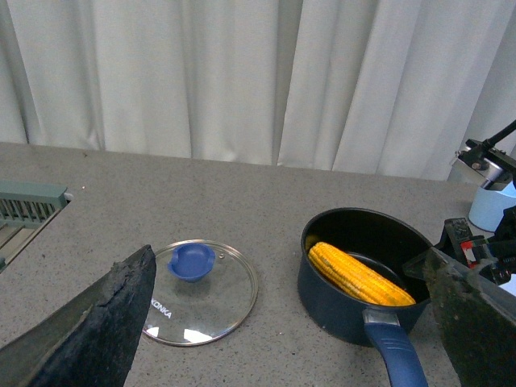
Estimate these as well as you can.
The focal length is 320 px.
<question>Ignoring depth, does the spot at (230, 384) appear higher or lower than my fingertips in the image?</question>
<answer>lower</answer>
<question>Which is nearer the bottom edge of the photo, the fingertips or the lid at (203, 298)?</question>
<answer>the lid at (203, 298)</answer>
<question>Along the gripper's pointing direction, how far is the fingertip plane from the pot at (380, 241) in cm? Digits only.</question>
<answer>29.2</answer>
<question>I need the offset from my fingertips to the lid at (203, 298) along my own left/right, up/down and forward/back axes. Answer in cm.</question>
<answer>left 8.0, down 25.4, forward 21.8</answer>
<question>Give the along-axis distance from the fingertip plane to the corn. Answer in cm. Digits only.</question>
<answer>20.3</answer>
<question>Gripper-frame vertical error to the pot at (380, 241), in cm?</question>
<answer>down 21.8</answer>
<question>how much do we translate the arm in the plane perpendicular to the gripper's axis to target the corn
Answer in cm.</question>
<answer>right 10.9, down 20.7</answer>
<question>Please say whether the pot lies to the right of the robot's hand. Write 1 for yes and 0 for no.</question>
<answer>1</answer>
